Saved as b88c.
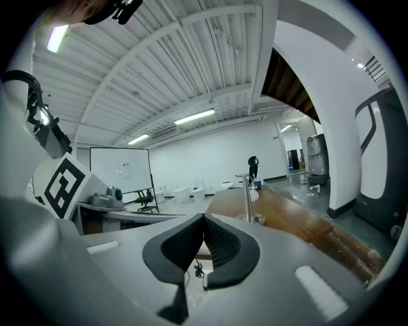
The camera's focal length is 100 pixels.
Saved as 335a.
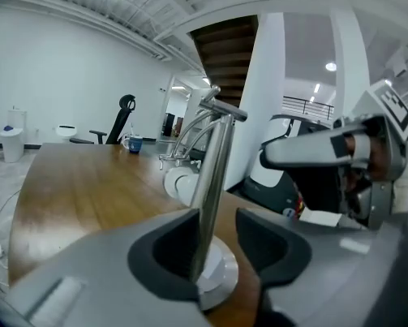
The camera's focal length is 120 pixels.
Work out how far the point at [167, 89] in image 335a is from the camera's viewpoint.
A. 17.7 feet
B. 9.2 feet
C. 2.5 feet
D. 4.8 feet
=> B
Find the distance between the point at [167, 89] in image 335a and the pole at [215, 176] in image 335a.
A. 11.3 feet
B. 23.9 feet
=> A
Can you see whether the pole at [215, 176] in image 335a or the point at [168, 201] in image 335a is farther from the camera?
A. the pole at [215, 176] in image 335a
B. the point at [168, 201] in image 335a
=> B
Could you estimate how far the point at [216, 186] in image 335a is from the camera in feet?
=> 0.4 feet
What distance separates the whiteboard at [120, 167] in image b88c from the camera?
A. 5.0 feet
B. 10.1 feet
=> A
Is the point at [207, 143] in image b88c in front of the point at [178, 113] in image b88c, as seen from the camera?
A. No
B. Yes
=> A
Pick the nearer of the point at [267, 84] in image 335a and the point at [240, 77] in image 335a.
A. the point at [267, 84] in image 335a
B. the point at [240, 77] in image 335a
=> A
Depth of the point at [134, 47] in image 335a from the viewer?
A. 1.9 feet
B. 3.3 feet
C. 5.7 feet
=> C
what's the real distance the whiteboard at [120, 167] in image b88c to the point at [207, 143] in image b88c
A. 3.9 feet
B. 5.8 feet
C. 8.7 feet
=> C
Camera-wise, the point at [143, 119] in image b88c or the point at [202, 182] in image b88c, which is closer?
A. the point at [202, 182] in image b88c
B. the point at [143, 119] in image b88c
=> B
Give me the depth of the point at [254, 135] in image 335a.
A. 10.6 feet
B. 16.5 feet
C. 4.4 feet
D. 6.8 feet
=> C
